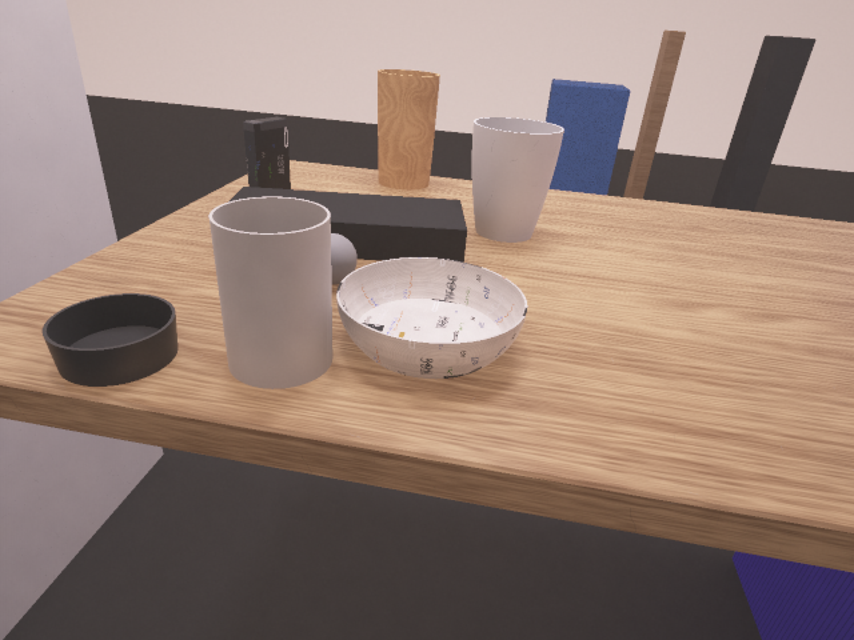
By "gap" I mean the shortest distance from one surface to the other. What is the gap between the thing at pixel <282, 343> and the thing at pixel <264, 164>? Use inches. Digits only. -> 10.0
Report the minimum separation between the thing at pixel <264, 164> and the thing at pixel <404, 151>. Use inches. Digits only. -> 5.8
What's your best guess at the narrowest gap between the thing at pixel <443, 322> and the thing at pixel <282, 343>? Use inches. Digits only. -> 0.2
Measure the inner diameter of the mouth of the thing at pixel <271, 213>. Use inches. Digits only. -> 2.5
